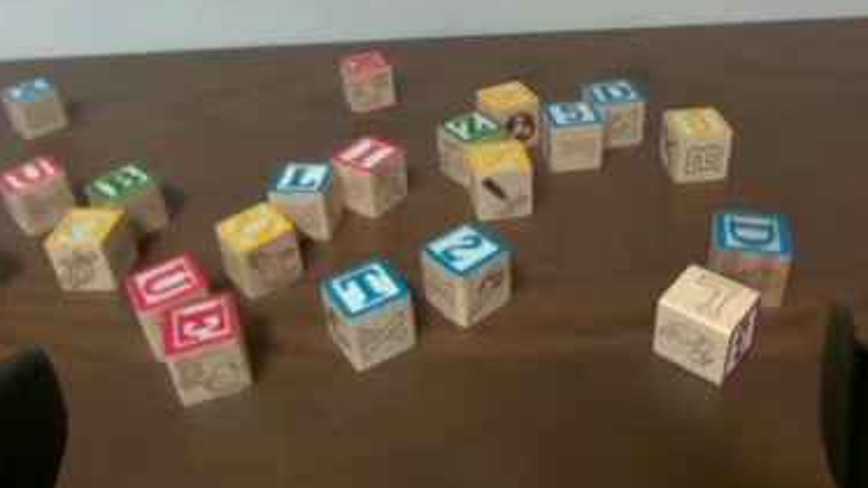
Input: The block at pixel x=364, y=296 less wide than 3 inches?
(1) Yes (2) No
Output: 1
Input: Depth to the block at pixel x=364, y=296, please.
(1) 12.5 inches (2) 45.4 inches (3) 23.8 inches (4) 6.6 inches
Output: 1
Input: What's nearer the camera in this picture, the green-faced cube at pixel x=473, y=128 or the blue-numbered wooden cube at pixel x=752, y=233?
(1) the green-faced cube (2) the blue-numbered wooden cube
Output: 2
